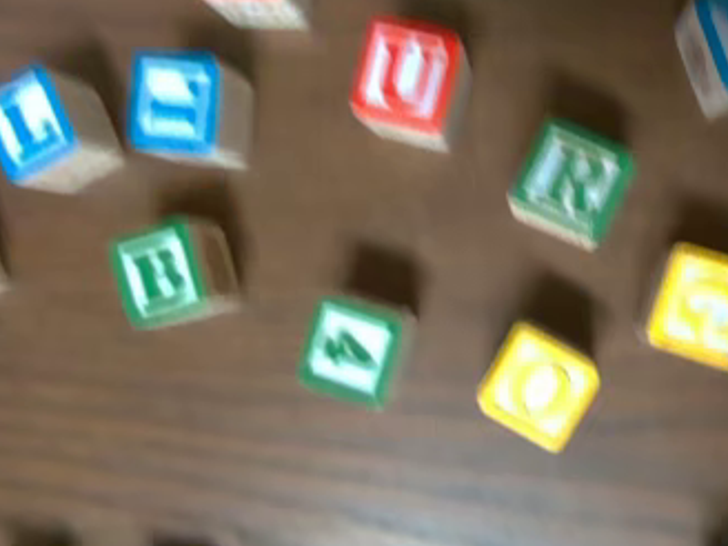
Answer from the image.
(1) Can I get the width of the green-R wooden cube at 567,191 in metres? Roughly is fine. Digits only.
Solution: 0.03
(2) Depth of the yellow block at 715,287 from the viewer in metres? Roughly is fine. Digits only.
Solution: 0.22
